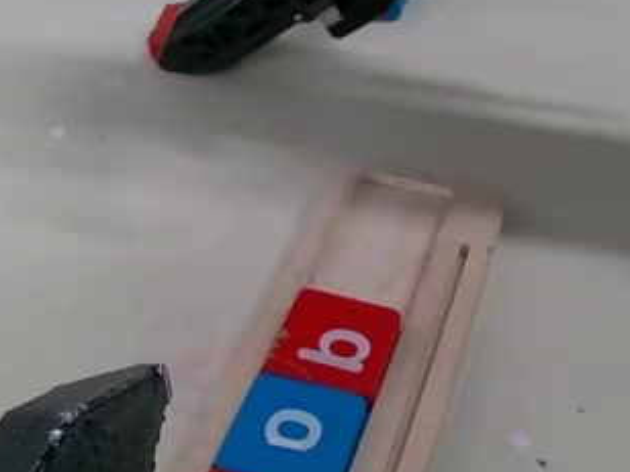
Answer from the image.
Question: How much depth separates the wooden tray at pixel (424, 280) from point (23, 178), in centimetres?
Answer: 3.8 cm

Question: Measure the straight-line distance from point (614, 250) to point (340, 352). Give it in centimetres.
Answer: 10.1 cm

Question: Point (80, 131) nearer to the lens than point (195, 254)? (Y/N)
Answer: N

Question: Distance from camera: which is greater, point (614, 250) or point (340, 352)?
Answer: Point (614, 250)

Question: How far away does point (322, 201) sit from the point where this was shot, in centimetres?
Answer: 26.9 cm

